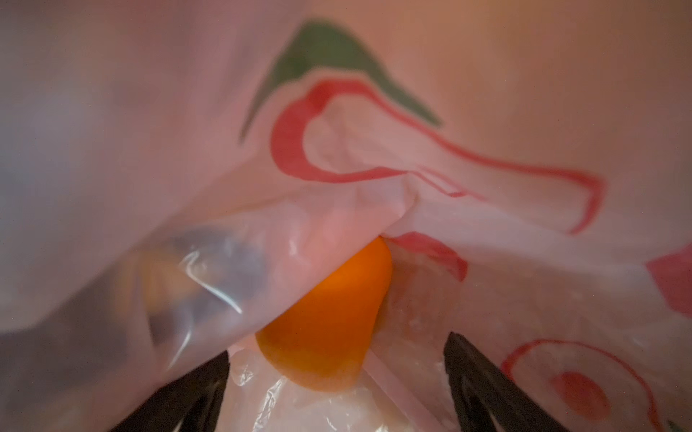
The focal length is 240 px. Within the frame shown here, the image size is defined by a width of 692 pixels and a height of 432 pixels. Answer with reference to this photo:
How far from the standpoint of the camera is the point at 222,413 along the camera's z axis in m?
0.174

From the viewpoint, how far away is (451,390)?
0.095m

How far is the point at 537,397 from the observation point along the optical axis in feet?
0.326

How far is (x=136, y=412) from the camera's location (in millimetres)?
62

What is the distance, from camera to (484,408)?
0.260 ft

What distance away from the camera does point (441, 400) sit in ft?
0.380

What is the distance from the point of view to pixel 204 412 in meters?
0.082

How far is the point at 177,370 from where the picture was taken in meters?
0.081

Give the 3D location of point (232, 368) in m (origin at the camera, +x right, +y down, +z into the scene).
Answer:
(-0.077, 0.106, 0.175)

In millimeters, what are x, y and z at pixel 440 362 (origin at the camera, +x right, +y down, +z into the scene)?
(50, 70, 120)

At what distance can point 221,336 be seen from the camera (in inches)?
3.57

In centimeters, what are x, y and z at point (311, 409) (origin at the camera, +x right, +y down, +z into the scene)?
(-1.7, 11.2, 14.7)
